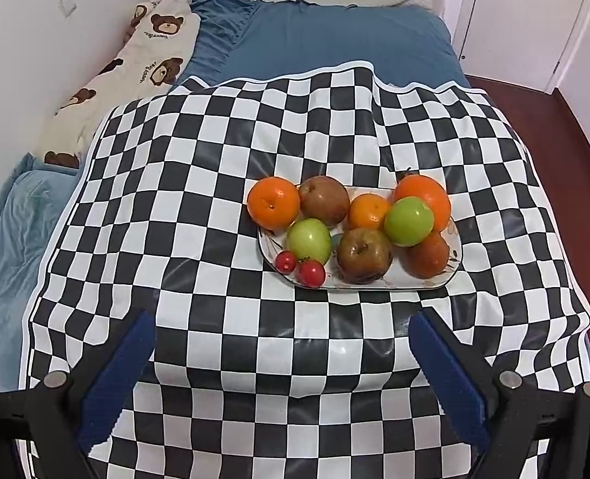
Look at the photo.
sensor-to-point at x=131, y=277 distance: 37.5 centimeters
the point at x=484, y=238 depth value: 41.4 centimeters
the point at x=131, y=277 → the point at x=482, y=72 length: 229.1 centimeters
estimated depth of the point at x=515, y=122: 159.8 centimeters
direct distance the point at x=373, y=27–the point at x=361, y=266: 128.7 centimeters
